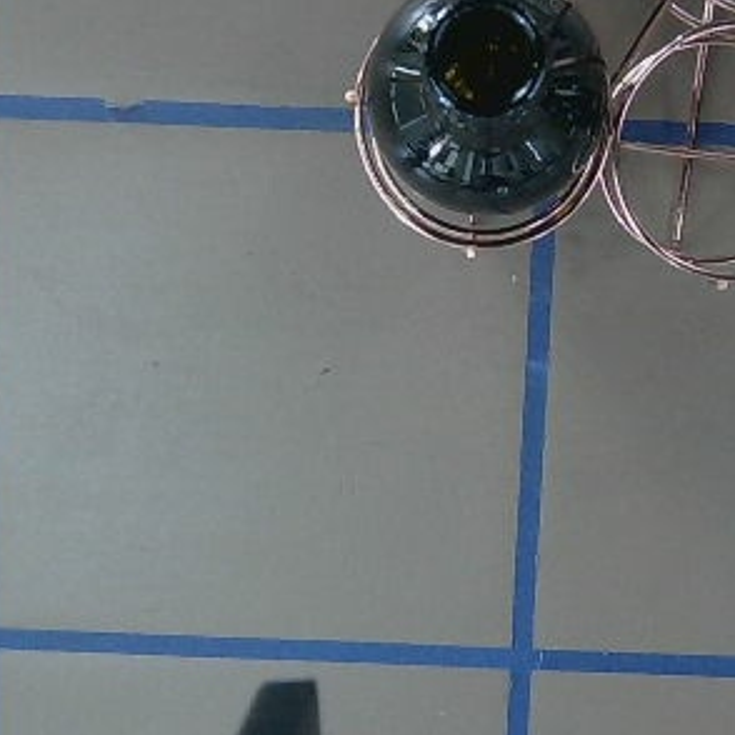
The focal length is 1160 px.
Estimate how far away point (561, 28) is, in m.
0.329
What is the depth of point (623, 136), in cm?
49.4
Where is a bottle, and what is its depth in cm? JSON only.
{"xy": [486, 101], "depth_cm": 24.2}
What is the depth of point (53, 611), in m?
0.521
